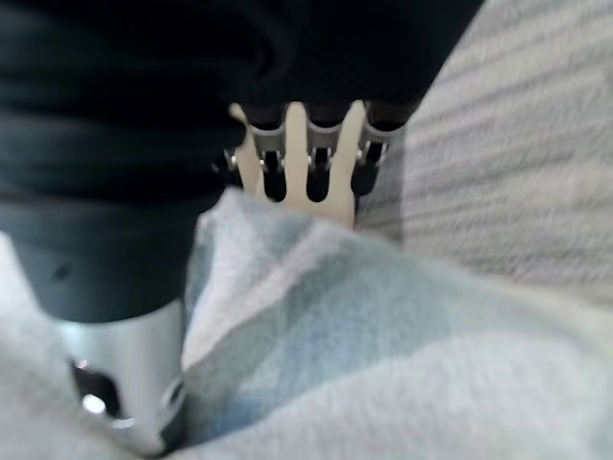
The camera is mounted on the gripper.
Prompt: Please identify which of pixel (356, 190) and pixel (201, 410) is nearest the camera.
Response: pixel (201, 410)

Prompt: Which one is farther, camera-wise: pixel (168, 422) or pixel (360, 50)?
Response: pixel (168, 422)

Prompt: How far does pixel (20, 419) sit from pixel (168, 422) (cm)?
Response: 5.4

